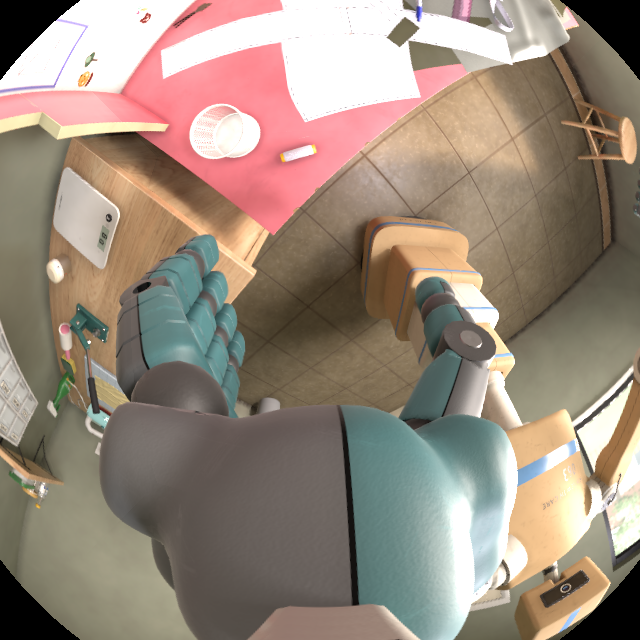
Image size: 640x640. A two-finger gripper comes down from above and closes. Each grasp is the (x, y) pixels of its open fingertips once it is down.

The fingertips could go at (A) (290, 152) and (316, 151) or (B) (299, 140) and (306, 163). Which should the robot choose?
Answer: B

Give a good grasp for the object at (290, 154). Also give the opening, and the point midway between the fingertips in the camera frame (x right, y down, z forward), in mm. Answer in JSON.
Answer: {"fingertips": [[294, 142], [302, 164]], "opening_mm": 42, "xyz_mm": [-36, -275, 331]}

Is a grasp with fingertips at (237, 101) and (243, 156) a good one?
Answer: Yes

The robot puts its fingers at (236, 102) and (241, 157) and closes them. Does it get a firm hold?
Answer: Yes

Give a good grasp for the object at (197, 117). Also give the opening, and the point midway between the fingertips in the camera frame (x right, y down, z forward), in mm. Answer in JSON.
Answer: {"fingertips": [[215, 160], [233, 104]], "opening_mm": 90, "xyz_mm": [-138, -269, 252]}

